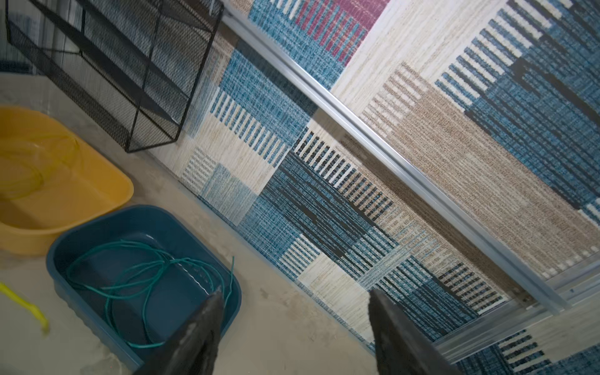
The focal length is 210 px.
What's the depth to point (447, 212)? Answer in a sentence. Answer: It's roughly 375 mm from the lens.
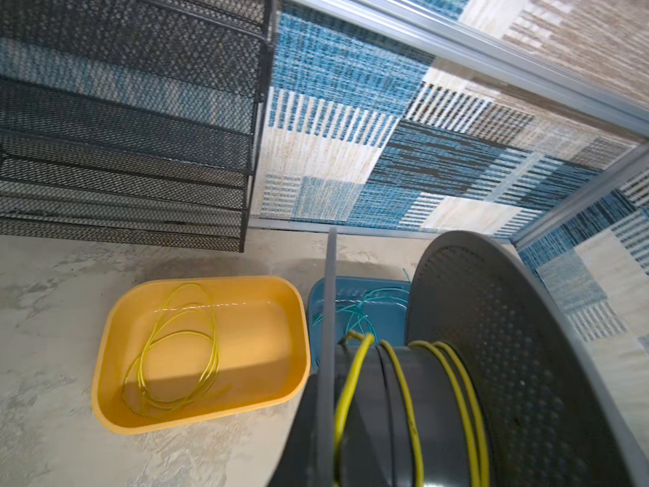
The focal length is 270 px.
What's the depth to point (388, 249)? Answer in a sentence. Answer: It's roughly 623 mm from the lens.
